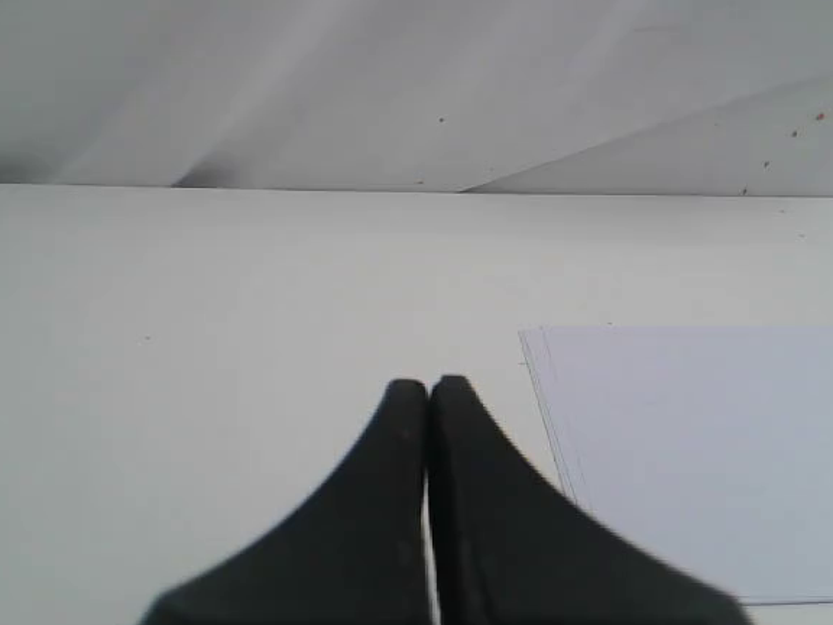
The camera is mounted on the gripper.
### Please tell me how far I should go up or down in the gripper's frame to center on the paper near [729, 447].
down: 16.6 centimeters

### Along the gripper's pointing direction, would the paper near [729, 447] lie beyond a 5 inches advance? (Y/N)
Y

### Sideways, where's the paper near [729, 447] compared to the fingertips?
right: 17.2 centimeters

